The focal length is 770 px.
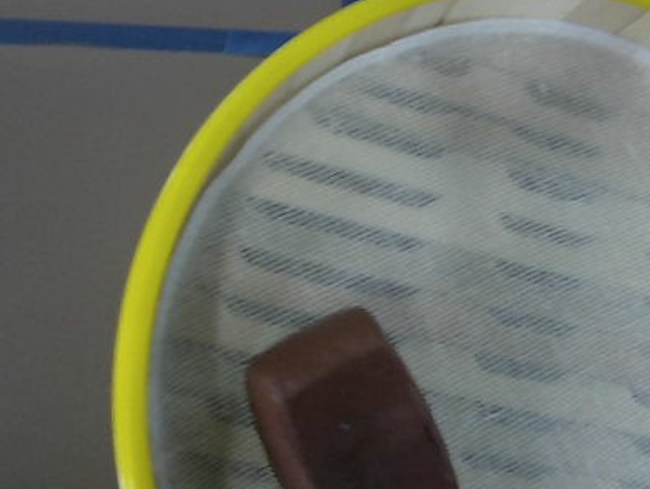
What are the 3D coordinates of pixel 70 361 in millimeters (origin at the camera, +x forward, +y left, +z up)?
(287, 91, -42)

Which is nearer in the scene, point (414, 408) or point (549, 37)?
point (414, 408)

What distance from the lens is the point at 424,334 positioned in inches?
8.52

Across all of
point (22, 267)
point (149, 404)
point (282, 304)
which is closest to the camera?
point (149, 404)

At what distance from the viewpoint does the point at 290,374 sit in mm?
183

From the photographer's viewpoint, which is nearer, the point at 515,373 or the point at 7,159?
the point at 515,373

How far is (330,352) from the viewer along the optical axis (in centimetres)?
18.4

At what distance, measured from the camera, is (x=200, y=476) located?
0.20m

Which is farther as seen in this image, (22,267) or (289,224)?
(22,267)

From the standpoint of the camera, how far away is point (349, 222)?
0.22m

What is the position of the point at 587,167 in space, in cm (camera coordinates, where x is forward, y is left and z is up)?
(22.8, -8.0, 2.3)

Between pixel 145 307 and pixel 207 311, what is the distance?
0.03 m

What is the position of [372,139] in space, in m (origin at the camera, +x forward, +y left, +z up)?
(0.219, -0.014, 0.030)

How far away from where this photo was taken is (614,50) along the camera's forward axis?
0.22 meters

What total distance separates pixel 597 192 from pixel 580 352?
0.160ft

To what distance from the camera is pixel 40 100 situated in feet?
0.96

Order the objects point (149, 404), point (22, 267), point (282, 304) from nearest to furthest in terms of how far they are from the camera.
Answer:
1. point (149, 404)
2. point (282, 304)
3. point (22, 267)

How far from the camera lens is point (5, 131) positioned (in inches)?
11.47

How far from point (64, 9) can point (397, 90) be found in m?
0.15

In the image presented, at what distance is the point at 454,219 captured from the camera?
22.1 centimetres

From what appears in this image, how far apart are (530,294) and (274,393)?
3.35 inches

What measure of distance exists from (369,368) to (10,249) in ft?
0.53

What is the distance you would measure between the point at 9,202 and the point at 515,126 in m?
0.18
